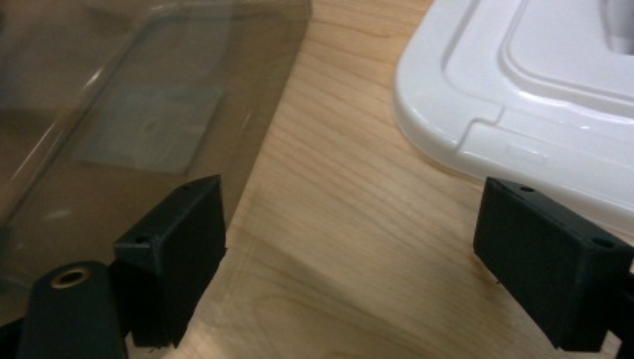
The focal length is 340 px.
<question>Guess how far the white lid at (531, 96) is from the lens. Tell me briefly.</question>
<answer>Somewhere near 12.2 cm.</answer>
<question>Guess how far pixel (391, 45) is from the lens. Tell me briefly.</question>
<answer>Somewhere near 15.9 cm.</answer>
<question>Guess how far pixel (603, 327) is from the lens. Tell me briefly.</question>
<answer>Somewhere near 6.0 cm.</answer>
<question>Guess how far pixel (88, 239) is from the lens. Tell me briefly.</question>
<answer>Somewhere near 13.6 cm.</answer>
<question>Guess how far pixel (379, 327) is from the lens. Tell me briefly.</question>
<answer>Somewhere near 10.2 cm.</answer>
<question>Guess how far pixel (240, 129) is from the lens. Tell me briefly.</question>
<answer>Somewhere near 15.5 cm.</answer>
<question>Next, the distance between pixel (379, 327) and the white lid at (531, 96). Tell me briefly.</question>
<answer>Estimated: 9.8 cm.</answer>
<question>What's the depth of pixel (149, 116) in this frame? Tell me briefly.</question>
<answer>About 17.2 cm.</answer>
